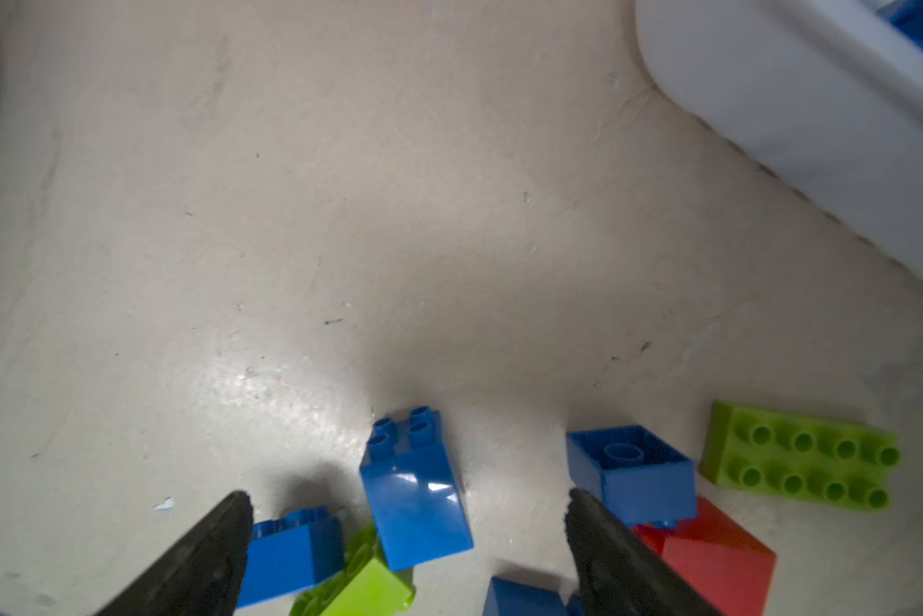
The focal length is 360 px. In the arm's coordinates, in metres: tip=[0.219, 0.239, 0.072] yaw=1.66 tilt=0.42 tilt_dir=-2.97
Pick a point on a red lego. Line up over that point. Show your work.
Red lego: at (720, 559)
Going straight down, the gripper lands at: (414, 462)
Gap right in the image ≈ 0.109 m
Gap up in the image ≈ -0.031 m
Image right, in the arm's axes = (cos(yaw), sin(yaw)) = (cos(1.66), sin(1.66)) = (-0.089, 0.996)
Image up, in the arm's axes = (-sin(yaw), cos(yaw)) = (-0.996, -0.089)
Move = gap right · image right + gap up · image up = 0.109 · (-0.089, 0.996) + (-0.031) · (-0.996, -0.089) = (0.021, 0.111) m
Goal = tip + move = (0.219, 0.239) + (0.021, 0.111) = (0.240, 0.350) m
Distance to move = √(0.021² + 0.111²) = 0.113 m
Lined up before moving (within 0.02 m)? 0.113 ≥ 0.02, so no
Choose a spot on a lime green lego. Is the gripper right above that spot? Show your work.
Lime green lego: at (819, 460)
Going straight down, the gripper lands at: (414, 462)
Gap right in the image ≈ 0.163 m
Gap up in the image ≈ -0.005 m
Image right, in the arm's axes = (cos(yaw), sin(yaw)) = (cos(1.66), sin(1.66)) = (-0.089, 0.996)
Image up, in the arm's axes = (-sin(yaw), cos(yaw)) = (-0.996, -0.089)
Move = gap right · image right + gap up · image up = 0.163 · (-0.089, 0.996) + (-0.005) · (-0.996, -0.089) = (-0.010, 0.163) m
Goal = tip + move = (0.219, 0.239) + (-0.010, 0.163) = (0.209, 0.402) m
Distance to move = √((-0.010)² + 0.163²) = 0.163 m
Lined up (within 0.02 m)? 0.163 ≥ 0.02, so no
